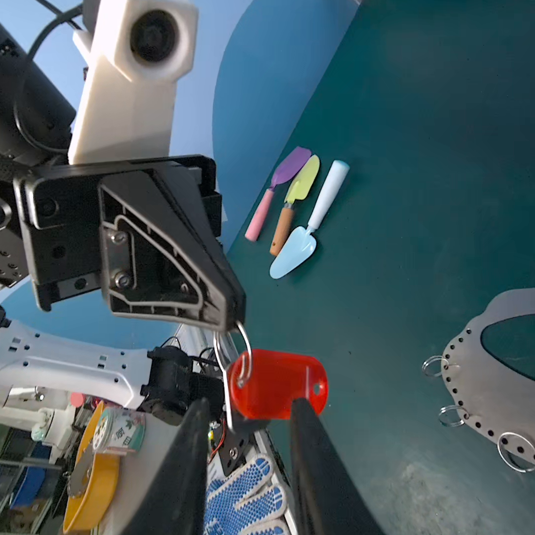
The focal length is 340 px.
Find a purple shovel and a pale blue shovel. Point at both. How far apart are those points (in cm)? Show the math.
Purple shovel: pixel (287, 168), depth ≈ 67.2 cm
Pale blue shovel: pixel (300, 245), depth ≈ 53.5 cm
Offset across the image ≈ 13.5 cm
Depth offset = 67.2 − 53.5 = 13.7 cm
Straight-line distance = √(offset across the image² + depth offset²) = √(13.5² + 13.7²) = 19.2 cm
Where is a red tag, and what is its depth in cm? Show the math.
Location: (287, 377)
Edge pixels: (228, 384), (327, 384)
Apparent size = 327 − 228 = 99 px
Actual size ≈ 3.6 cm
Distance from the camera = focal length × actual size / apparent size = 340 × 3.6 / 99 = 12.4 cm
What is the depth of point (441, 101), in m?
0.428
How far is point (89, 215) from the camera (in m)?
0.147
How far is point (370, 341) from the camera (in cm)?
37.7
